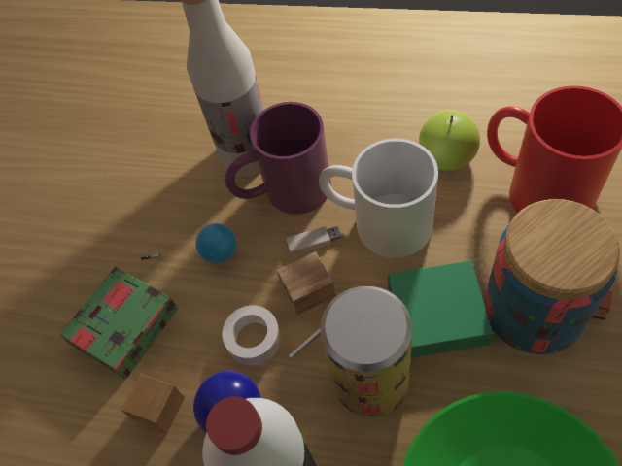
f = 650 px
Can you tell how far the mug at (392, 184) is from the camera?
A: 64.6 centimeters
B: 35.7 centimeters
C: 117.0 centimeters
A
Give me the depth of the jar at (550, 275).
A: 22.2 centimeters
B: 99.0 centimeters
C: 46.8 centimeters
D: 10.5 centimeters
C
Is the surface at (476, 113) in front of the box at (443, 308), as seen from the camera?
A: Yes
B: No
B
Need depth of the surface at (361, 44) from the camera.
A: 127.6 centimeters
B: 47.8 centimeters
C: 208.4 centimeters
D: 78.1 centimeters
D
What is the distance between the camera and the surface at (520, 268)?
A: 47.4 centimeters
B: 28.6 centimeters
A
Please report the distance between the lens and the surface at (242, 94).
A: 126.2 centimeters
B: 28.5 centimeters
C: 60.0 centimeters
C
